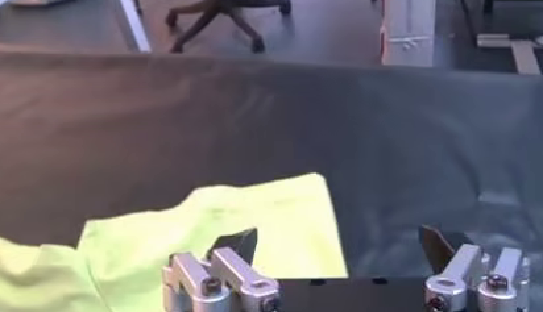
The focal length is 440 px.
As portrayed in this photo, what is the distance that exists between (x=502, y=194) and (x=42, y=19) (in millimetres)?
2671

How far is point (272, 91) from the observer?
387mm

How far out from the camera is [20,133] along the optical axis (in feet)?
1.33

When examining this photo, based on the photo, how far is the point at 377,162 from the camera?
0.31m

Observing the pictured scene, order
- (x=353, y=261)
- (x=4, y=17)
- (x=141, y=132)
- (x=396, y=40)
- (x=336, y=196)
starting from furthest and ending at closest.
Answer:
(x=4, y=17), (x=396, y=40), (x=141, y=132), (x=336, y=196), (x=353, y=261)

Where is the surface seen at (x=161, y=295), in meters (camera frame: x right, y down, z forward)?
(-0.063, 0.081, 0.264)

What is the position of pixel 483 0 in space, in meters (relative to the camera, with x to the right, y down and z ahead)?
(1.009, -0.741, 1.936)

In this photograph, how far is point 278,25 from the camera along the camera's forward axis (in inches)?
83.30

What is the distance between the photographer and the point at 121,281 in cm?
27.7

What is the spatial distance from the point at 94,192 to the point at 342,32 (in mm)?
1827

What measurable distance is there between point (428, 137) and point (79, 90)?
330mm

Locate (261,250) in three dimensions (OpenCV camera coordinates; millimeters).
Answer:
(-5, 58, 273)

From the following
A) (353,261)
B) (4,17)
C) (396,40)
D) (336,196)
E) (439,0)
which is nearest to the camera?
(353,261)

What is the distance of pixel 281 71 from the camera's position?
40.7 centimetres

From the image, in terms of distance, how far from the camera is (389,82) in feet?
1.21

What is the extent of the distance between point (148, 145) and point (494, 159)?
266 millimetres

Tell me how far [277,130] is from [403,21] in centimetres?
77.1

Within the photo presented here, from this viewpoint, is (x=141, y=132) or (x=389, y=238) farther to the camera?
(x=141, y=132)

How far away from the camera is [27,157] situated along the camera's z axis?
378mm

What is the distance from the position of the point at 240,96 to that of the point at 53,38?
2197 millimetres

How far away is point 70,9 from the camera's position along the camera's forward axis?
8.081 feet

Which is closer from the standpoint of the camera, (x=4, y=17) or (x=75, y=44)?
(x=75, y=44)

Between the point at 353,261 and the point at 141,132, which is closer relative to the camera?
the point at 353,261
